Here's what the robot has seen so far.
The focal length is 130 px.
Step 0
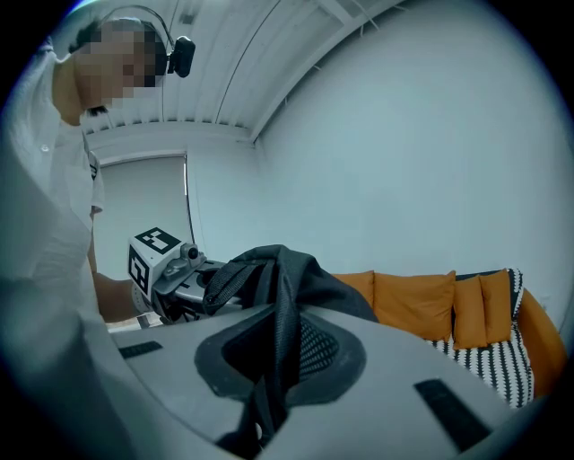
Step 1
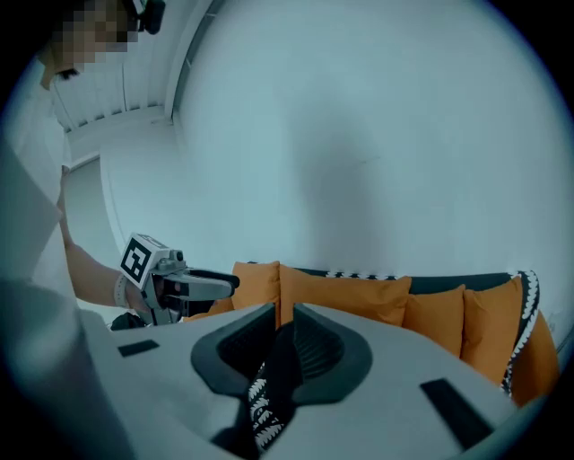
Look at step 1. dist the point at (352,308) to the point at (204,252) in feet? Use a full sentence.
In the real scene, the point at (352,308) and the point at (204,252) are separated by 4.9 ft, point to point.
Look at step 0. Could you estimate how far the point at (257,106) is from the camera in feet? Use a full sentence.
The picture puts the point at (257,106) at a depth of 4.4 ft.
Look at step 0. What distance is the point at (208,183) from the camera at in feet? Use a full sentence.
The point at (208,183) appears at a camera distance of 4.6 ft.
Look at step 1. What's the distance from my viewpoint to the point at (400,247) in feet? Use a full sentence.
From the lens, the point at (400,247) is about 1.1 ft away.
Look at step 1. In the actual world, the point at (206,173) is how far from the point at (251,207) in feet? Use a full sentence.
distance from the point at (206,173) to the point at (251,207) is roughly 2.0 ft
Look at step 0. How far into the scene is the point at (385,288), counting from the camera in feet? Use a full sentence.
Measured from the camera, the point at (385,288) is 2.4 ft away.
